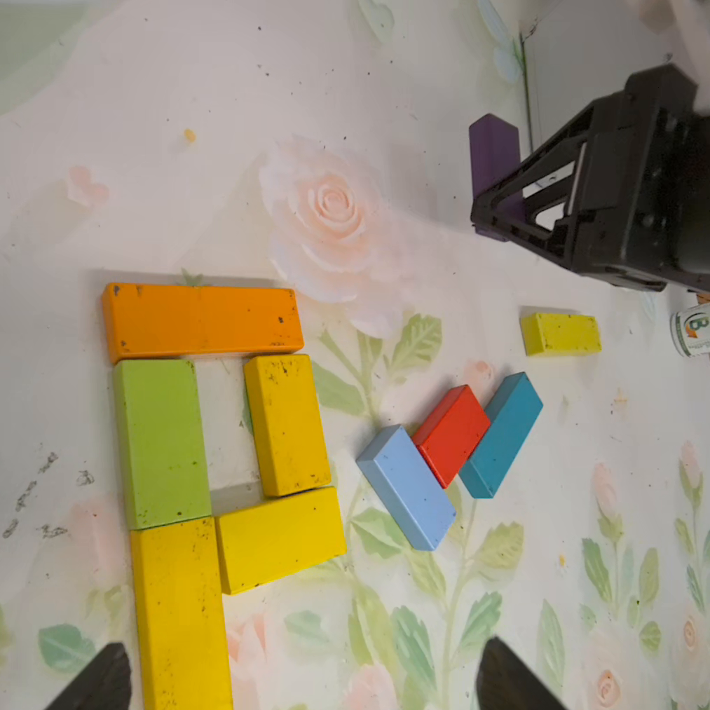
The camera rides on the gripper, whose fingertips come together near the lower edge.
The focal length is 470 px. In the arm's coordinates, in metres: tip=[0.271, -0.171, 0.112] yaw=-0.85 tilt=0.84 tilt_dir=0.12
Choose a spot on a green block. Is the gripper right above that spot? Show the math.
Green block: pixel (162, 443)
Spot straight below the gripper: (173, 597)
Offset right in the image: about -0.006 m
Offset up in the image: about 0.053 m
Image right, in the arm's axes = (cos(yaw), sin(yaw)) = (cos(-0.85), sin(-0.85)) = (0.660, -0.751)
Image up, in the arm's axes = (-sin(yaw), cos(yaw)) = (0.751, 0.660)
Move = offset right * image right + offset up * image up = -0.006 * (0.660, -0.751) + 0.053 * (0.751, 0.660) = (0.036, 0.039) m
Target = tip + move = (0.271, -0.171) + (0.036, 0.039) = (0.307, -0.132) m
Distance to move = sqrt(0.036^2 + 0.039^2) = 0.053 m
Lined up (within 0.02 m)? 0.053 >= 0.02, so no
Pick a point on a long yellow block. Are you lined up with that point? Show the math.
Long yellow block: pixel (185, 660)
Spot straight below the gripper: (173, 597)
Offset right in the image: about 0.006 m
Offset up in the image: about -0.021 m
Image right, in the arm's axes = (cos(yaw), sin(yaw)) = (cos(-0.85), sin(-0.85)) = (0.660, -0.751)
Image up, in the arm's axes = (-sin(yaw), cos(yaw)) = (0.751, 0.660)
Move = offset right * image right + offset up * image up = 0.006 * (0.660, -0.751) + (-0.021) * (0.751, 0.660) = (-0.012, -0.018) m
Target = tip + move = (0.271, -0.171) + (-0.012, -0.018) = (0.259, -0.189) m
Distance to move = sqrt((-0.012)^2 + (-0.018)^2) = 0.022 m
Lined up (within 0.02 m)? 0.022 >= 0.02, so no
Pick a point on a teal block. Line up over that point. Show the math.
Teal block: pixel (502, 434)
Spot straight below the gripper: (173, 597)
Offset right in the image: about 0.207 m
Offset up in the image: about 0.072 m
Image right, in the arm's axes = (cos(yaw), sin(yaw)) = (cos(-0.85), sin(-0.85)) = (0.660, -0.751)
Image up, in the arm's axes = (-sin(yaw), cos(yaw)) = (0.751, 0.660)
Move = offset right * image right + offset up * image up = 0.207 * (0.660, -0.751) + 0.072 * (0.751, 0.660) = (0.191, -0.108) m
Target = tip + move = (0.271, -0.171) + (0.191, -0.108) = (0.462, -0.279) m
Distance to move = sqrt(0.191^2 + (-0.108)^2) = 0.219 m
Already lined up (within 0.02 m)? 0.219 >= 0.02, so no
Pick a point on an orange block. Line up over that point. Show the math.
Orange block: pixel (202, 320)
Spot straight below the gripper: (173, 597)
Offset right in the image: about 0.008 m
Offset up in the image: about 0.103 m
Image right, in the arm's axes = (cos(yaw), sin(yaw)) = (cos(-0.85), sin(-0.85)) = (0.660, -0.751)
Image up, in the arm's axes = (-sin(yaw), cos(yaw)) = (0.751, 0.660)
Move = offset right * image right + offset up * image up = 0.008 * (0.660, -0.751) + 0.103 * (0.751, 0.660) = (0.083, 0.062) m
Target = tip + move = (0.271, -0.171) + (0.083, 0.062) = (0.354, -0.109) m
Distance to move = sqrt(0.083^2 + 0.062^2) = 0.104 m
Already lined up (within 0.02 m)? 0.104 >= 0.02, so no
